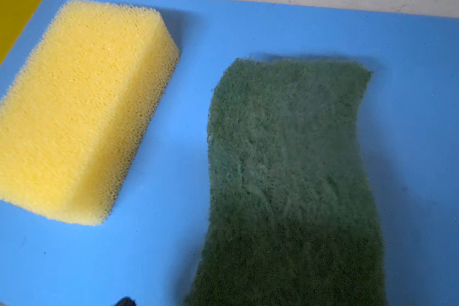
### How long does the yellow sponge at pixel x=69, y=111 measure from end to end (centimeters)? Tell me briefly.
Somewhere around 11.2 centimeters.

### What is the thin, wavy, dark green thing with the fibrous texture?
It looks like a scouring pad.

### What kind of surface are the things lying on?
They are lying on a plain, smooth blue surface.

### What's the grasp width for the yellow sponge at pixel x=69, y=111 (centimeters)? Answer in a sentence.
It measures about 7.5 centimeters.

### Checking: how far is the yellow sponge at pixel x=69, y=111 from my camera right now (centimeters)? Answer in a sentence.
I'd say 12.1 centimeters.

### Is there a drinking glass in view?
No, there isn't a drinking glass in view.

